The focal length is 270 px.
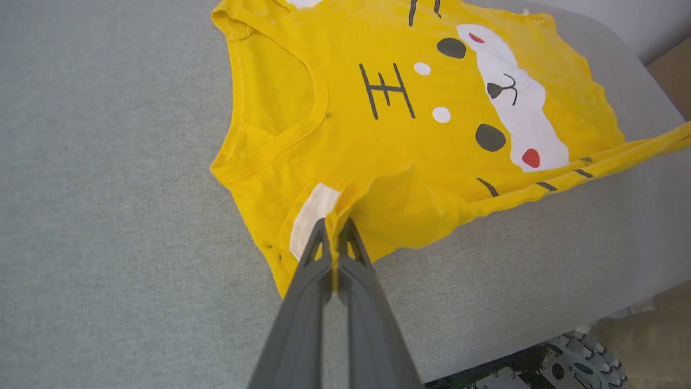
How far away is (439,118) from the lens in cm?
25.2

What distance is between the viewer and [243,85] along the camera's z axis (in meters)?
0.22

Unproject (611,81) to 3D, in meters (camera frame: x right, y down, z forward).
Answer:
(0.402, -0.158, 0.377)

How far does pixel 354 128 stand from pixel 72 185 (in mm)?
207

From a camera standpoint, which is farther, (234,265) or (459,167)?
(459,167)

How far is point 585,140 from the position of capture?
0.957ft

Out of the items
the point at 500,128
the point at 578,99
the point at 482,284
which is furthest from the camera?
the point at 578,99

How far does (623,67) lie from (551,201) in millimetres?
369

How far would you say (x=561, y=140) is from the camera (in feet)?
0.94

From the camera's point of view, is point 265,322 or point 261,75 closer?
point 265,322

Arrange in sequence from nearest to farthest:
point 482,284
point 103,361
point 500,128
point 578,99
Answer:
point 103,361 → point 482,284 → point 500,128 → point 578,99

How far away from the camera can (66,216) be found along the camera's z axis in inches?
6.60

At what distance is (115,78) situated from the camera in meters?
0.21

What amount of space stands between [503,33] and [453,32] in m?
0.09

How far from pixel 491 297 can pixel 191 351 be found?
0.763ft

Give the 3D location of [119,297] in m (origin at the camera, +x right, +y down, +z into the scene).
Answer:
(-0.141, 0.070, 0.163)

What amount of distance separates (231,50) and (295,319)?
247 millimetres

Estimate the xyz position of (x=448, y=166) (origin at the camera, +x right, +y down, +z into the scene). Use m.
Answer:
(0.093, -0.018, 0.237)

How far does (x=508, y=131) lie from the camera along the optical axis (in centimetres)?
27.0

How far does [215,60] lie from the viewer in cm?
23.0

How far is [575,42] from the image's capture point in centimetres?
39.7

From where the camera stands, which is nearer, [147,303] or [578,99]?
[147,303]

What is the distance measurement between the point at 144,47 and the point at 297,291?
26.5cm
